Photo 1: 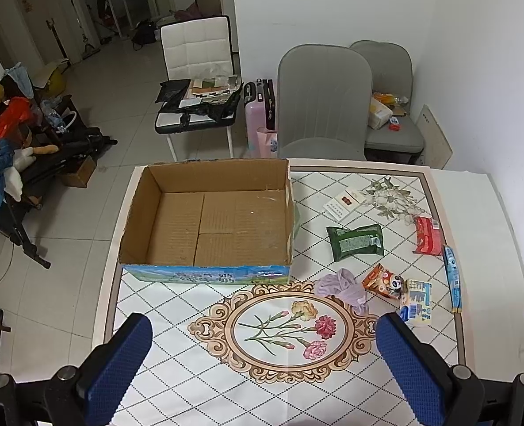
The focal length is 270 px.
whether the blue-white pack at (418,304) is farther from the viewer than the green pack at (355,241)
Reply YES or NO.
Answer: NO
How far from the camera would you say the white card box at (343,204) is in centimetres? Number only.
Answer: 64.3
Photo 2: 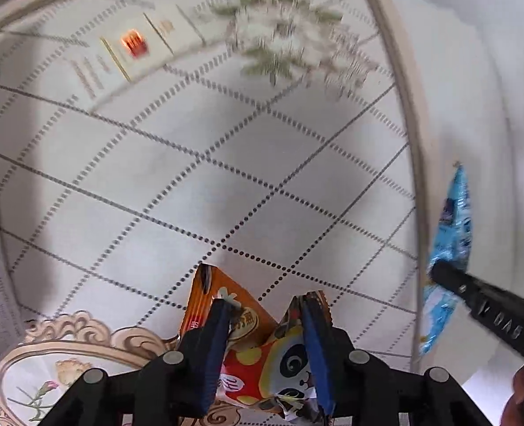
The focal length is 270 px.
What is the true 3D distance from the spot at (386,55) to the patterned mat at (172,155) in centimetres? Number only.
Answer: 23.9
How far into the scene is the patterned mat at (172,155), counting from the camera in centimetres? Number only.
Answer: 18.5
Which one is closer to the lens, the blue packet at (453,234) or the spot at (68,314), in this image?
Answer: spot at (68,314)
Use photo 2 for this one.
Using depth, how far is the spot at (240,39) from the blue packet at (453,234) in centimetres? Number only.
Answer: 24.3
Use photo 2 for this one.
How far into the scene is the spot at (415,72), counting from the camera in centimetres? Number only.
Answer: 24.4
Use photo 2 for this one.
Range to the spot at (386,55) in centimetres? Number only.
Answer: 23.3
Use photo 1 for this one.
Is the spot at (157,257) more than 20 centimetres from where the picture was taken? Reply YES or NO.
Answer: YES
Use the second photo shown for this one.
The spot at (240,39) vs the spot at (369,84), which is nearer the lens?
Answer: spot at (240,39)
